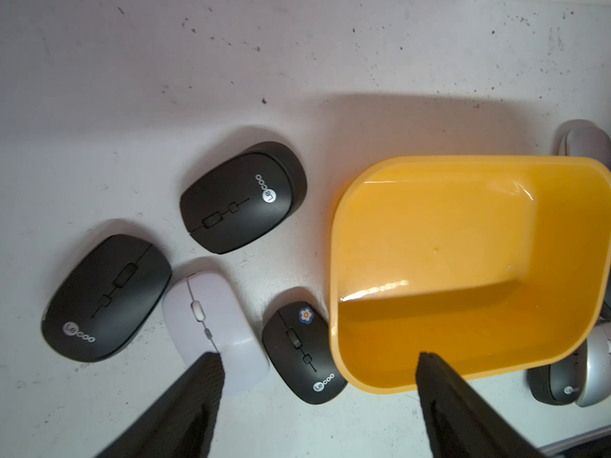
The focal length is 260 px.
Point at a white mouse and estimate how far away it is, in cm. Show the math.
Location: (214, 326)
Endpoints: (183, 279), (244, 392)
Size in pixels = sqrt((244 - 183)**2 + (392 - 279)**2) = 128 px
Actual size ~ 10.9 cm
Distance from the camera = focal length * actual size / size in pixels = 260 * 10.9 / 128 = 22.1 cm
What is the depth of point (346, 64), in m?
0.21
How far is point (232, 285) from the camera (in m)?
0.23
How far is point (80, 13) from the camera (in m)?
0.17
